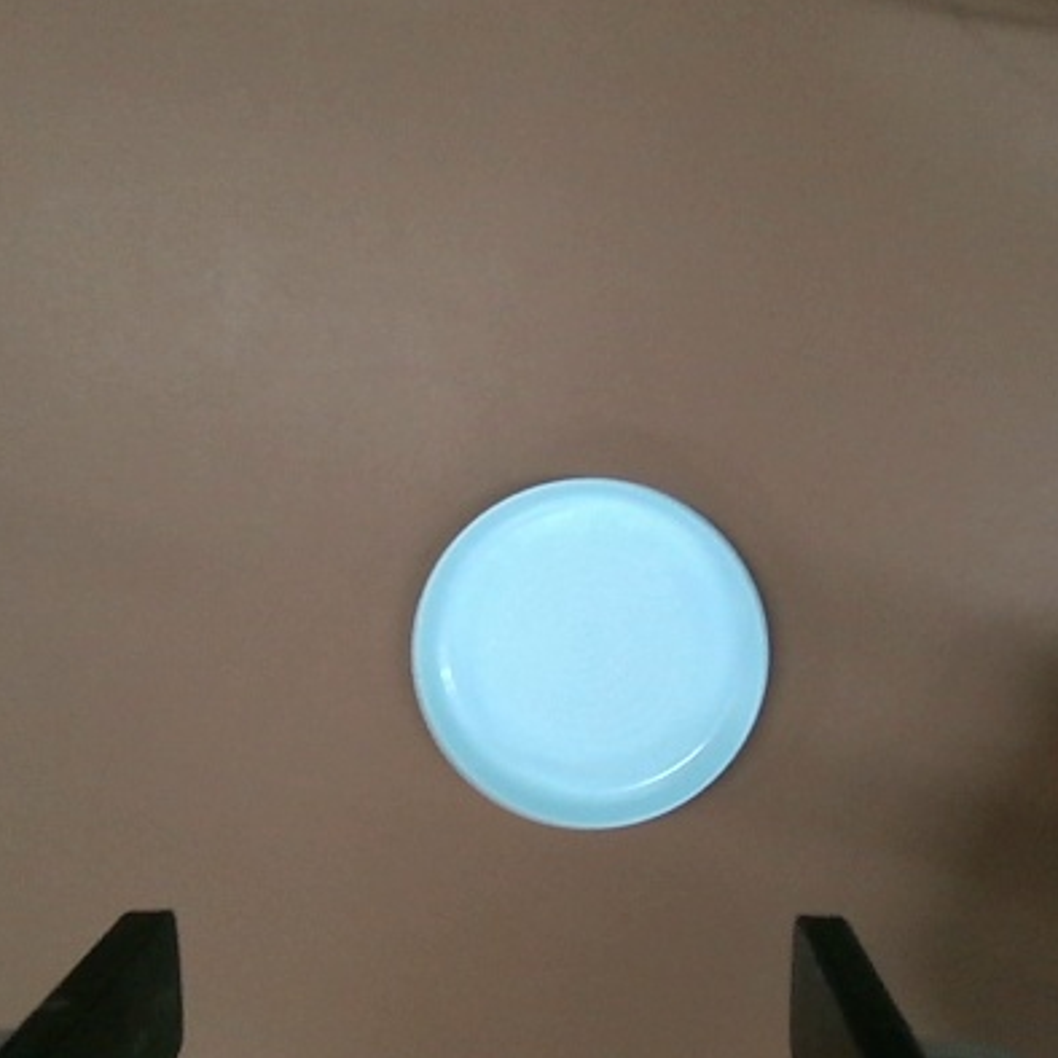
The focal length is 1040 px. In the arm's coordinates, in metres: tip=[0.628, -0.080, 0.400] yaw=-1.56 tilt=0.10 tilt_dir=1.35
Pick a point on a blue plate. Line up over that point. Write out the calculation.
Blue plate: at (592, 653)
Spot straight below the gripper: (603, 646)
Gap right in the image ≈ -0.006 m
Gap up in the image ≈ -0.003 m
Image right, in the arm's axes = (cos(yaw), sin(yaw)) = (cos(-1.56), sin(-1.56)) = (0.011, -1.000)
Image up, in the arm's axes = (-sin(yaw), cos(yaw)) = (1.000, 0.011)
Move = gap right * image right + gap up * image up = -0.006 * (0.011, -1.000) + (-0.003) * (1.000, 0.011) = (-0.003, 0.006) m
Goal = tip + move = (0.628, -0.080) + (-0.003, 0.006) = (0.625, -0.074) m
Distance to move = sqrt((-0.003)^2 + 0.006^2) = 0.007 m
Lined up to begin with (within 0.02 m)? 0.007 < 0.02, so yes
